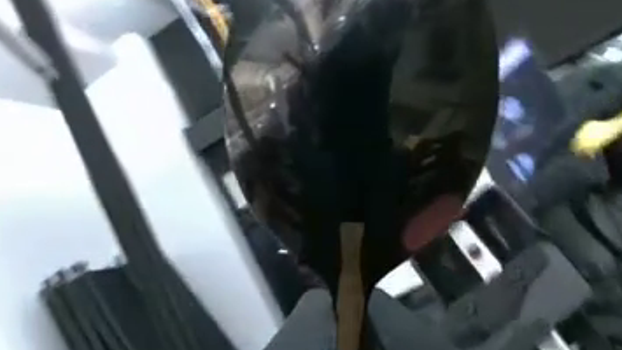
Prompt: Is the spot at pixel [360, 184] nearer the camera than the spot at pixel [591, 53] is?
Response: yes

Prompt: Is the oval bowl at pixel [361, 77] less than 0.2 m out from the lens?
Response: yes

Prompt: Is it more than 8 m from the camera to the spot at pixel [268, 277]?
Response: no

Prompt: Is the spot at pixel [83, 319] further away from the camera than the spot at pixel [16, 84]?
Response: no

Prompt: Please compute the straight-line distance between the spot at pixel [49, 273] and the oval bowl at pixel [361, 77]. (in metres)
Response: About 3.35 m, straight-line.

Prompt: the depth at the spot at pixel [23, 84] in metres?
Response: About 3.71 m from the camera.

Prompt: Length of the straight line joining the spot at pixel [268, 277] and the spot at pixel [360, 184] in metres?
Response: Best guess: 3.74 m.

